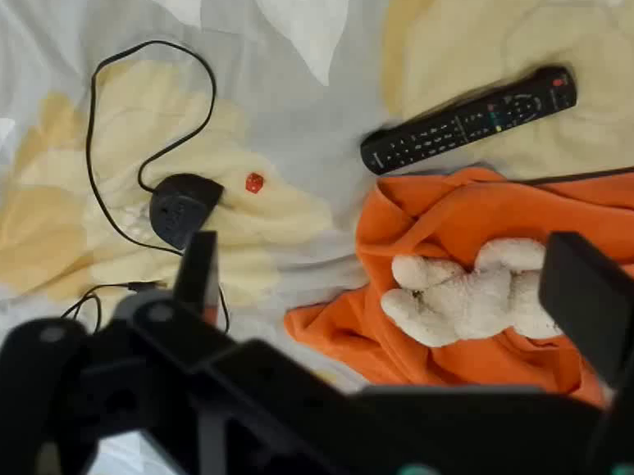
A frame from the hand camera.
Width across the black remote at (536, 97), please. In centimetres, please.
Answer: 4.3 cm.
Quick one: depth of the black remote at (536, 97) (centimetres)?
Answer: 58.0 cm.
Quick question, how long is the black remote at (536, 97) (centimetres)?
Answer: 21.2 cm.
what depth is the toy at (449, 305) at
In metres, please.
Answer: 0.651 m.
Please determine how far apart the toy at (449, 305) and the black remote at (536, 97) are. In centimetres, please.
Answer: 23.6 cm.
